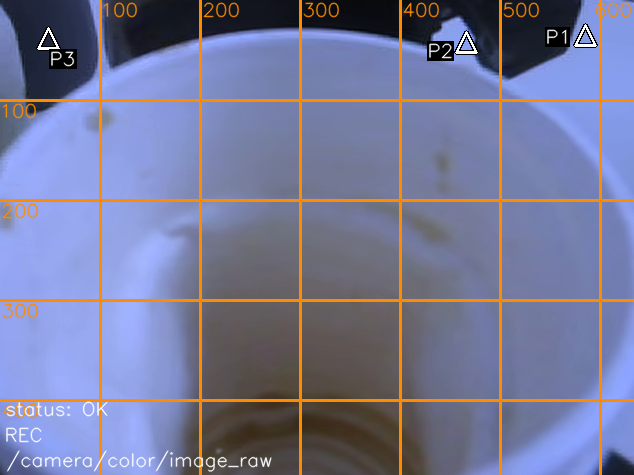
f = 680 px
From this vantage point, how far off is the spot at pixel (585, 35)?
51.1 centimetres.

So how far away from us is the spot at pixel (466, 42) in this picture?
49.1 centimetres.

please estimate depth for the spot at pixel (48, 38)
37.6 centimetres.

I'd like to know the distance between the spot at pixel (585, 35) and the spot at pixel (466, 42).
9.4 centimetres.

